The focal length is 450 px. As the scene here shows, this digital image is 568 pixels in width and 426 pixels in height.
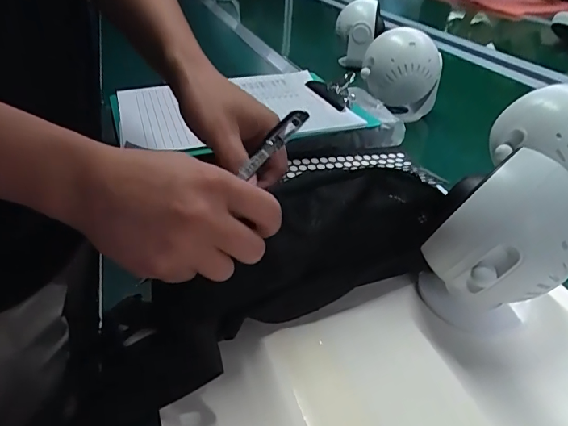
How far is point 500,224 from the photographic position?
0.957 feet

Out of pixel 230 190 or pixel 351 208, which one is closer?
pixel 230 190

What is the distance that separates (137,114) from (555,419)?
27.00 inches

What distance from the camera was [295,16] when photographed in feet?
6.780

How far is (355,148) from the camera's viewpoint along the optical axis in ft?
1.895

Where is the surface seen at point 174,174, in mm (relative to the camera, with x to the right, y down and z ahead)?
(-62, -22, 257)

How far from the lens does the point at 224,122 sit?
333 mm

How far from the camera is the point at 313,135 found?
54.1 cm

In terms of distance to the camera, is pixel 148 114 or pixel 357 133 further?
pixel 148 114

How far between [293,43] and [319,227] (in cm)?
191.0

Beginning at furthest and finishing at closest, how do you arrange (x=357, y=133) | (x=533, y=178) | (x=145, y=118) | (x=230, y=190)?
(x=145, y=118) > (x=357, y=133) > (x=533, y=178) > (x=230, y=190)

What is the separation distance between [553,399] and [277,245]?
0.213 meters

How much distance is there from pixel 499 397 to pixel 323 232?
0.164 m

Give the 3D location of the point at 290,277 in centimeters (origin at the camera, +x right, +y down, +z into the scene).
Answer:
(0.5, 4.8, 33.4)

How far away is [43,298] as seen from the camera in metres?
0.443

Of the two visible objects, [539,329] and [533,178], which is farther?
[539,329]

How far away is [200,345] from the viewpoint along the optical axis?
0.328 m

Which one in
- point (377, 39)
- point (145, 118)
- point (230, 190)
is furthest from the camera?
point (145, 118)

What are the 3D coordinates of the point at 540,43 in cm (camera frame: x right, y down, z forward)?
(97.9, -64.4, 171.1)

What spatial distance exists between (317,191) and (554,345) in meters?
0.213

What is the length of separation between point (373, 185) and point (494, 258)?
106 millimetres

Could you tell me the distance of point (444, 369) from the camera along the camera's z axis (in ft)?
1.057

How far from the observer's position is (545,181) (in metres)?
0.295
